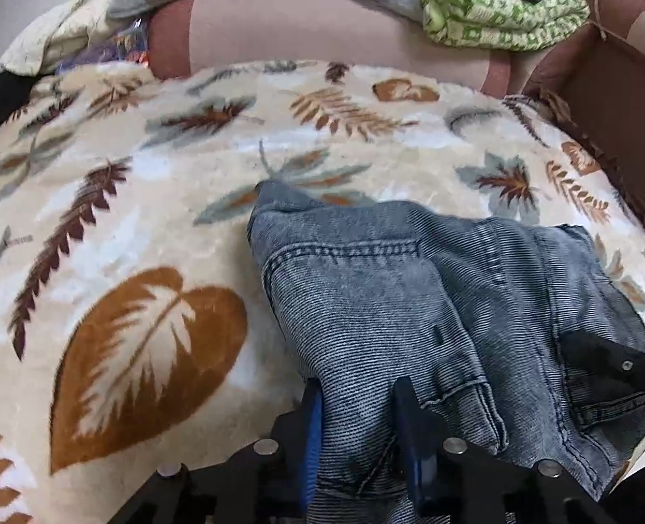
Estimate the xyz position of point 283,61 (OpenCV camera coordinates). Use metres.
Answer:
(-0.083, -0.386, 0.518)

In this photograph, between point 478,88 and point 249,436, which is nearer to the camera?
point 249,436

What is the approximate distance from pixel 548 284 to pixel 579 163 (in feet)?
1.739

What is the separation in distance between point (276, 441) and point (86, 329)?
17.2cm

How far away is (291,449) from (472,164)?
0.375 meters

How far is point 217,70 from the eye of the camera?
0.475 metres

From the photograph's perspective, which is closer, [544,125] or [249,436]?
[249,436]

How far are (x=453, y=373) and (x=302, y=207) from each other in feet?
0.423

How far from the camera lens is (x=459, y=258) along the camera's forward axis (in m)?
0.158

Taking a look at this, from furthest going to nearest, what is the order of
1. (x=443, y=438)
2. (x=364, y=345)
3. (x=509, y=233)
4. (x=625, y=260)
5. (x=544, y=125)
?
(x=544, y=125), (x=625, y=260), (x=509, y=233), (x=364, y=345), (x=443, y=438)

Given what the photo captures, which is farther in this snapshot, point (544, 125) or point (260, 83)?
point (544, 125)

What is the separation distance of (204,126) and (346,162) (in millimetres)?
177

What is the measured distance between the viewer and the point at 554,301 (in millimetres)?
136

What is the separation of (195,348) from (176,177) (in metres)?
0.176

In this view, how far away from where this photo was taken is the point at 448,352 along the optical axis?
0.127 m

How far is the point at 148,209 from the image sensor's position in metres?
0.243

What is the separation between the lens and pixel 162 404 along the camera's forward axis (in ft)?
0.477

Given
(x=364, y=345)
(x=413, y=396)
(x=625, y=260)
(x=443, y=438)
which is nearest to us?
(x=443, y=438)

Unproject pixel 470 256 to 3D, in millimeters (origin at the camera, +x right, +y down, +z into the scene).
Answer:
(78, -5, 156)

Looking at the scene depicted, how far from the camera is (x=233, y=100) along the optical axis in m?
0.385

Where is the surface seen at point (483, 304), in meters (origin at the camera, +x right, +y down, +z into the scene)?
(0.078, 0.019, 0.139)

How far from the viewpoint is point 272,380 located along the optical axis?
165 mm

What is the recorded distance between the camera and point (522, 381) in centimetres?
11.2
